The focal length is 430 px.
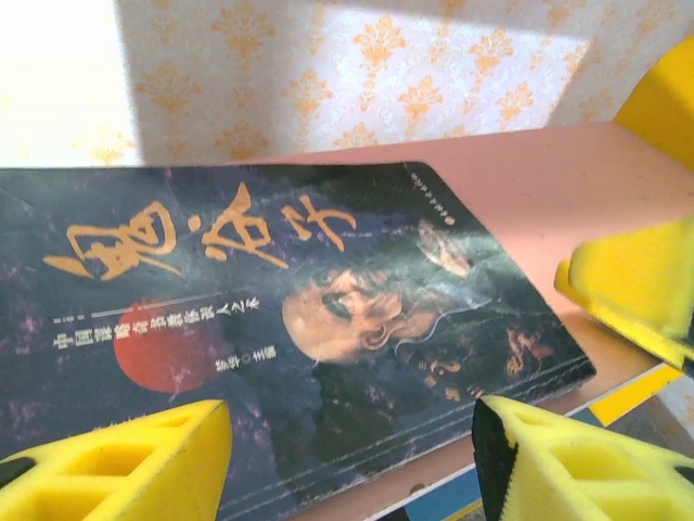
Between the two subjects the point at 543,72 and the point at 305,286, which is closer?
the point at 305,286

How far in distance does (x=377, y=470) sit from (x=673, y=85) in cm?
40.7

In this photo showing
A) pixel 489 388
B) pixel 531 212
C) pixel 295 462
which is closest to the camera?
pixel 295 462

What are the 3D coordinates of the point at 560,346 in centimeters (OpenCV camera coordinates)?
(9.5, 3.7, 18.4)

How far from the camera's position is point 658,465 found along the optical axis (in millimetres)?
62

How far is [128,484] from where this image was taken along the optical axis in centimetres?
6.0

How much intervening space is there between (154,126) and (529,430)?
1.531ft

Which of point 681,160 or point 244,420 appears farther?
point 681,160

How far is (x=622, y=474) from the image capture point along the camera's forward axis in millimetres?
65

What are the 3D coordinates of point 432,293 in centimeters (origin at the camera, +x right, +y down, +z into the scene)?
(4.1, 1.5, 19.4)

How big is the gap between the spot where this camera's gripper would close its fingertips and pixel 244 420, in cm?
5.9

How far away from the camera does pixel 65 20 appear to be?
35.5cm

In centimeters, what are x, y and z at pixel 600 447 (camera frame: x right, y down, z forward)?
(4.2, 3.0, 6.9)

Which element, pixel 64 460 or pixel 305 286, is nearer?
pixel 64 460

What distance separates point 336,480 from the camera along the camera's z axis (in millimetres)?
133

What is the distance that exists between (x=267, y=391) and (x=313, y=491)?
0.036m

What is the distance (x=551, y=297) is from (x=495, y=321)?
57 millimetres

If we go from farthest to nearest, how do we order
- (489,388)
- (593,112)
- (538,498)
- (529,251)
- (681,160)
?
(593,112), (681,160), (529,251), (489,388), (538,498)

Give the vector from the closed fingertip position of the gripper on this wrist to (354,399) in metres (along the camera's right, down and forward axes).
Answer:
(0.003, 0.015, 0.059)

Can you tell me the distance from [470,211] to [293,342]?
0.131 meters

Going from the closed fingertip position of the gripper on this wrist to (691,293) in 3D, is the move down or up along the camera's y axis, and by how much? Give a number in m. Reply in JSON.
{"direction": "up", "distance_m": 0.026}

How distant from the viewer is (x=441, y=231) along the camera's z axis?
0.223 metres

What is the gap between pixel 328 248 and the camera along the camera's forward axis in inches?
7.93

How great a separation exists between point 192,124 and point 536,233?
1.194ft

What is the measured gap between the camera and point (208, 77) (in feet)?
1.392

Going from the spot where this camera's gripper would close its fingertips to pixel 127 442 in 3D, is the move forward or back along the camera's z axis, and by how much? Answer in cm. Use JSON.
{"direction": "back", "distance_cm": 2.1}

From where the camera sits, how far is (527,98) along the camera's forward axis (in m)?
0.566
